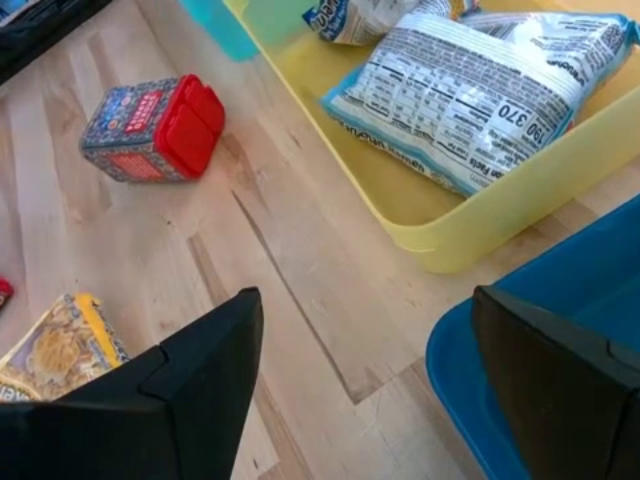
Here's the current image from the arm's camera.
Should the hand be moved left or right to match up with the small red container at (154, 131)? Left.
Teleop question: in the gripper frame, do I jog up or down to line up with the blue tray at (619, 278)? Shift down.
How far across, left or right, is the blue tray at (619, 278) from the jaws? Should be 10.6 centimeters right.
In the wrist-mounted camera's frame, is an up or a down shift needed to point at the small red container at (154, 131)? I'd say up.
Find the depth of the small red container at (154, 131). 28.3 centimeters.
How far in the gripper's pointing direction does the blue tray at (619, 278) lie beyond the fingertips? About 6.4 centimeters along the axis.
